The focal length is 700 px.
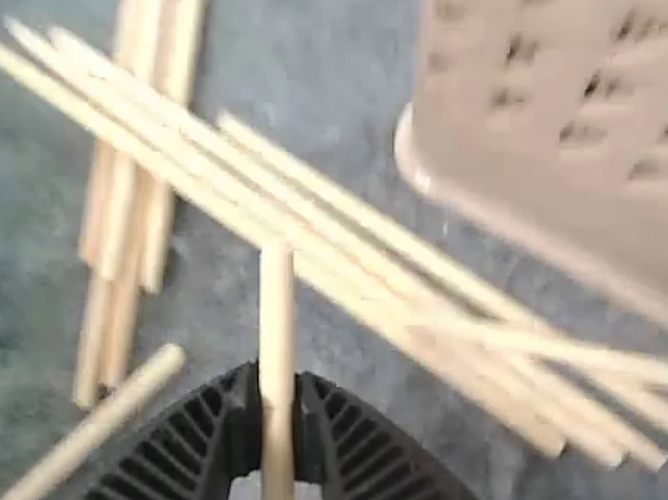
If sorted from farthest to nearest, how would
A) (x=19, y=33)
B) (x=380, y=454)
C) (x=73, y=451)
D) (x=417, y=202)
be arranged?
(x=19, y=33) → (x=417, y=202) → (x=73, y=451) → (x=380, y=454)

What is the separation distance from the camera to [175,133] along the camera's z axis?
0.199m

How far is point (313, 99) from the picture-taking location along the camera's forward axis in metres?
0.206

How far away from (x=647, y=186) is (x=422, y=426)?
3.01 inches

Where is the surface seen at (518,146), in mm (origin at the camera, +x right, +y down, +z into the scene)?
(41, -23, 156)

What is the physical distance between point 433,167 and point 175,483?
4.66 inches

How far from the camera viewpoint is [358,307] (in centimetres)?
18.3

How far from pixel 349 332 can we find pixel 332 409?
0.212 feet

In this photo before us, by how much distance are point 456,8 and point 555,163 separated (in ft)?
0.141

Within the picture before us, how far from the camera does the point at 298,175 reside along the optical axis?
7.75 inches

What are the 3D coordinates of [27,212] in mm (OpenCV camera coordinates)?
(-87, -11, 199)

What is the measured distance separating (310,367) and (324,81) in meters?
0.086

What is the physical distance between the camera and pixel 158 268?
18.7 centimetres

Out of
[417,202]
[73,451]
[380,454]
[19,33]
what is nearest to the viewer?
[380,454]

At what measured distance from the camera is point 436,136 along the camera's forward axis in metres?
0.175

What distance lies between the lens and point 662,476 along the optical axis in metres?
0.167

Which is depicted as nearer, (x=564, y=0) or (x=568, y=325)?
(x=564, y=0)

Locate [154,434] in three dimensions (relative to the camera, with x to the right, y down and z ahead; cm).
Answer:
(-2.8, 2.8, 10.6)

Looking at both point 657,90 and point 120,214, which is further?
point 120,214

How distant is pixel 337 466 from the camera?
0.334ft

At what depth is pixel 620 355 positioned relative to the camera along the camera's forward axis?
0.176m

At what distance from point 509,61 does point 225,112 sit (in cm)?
9.7

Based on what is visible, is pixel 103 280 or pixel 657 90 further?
pixel 103 280
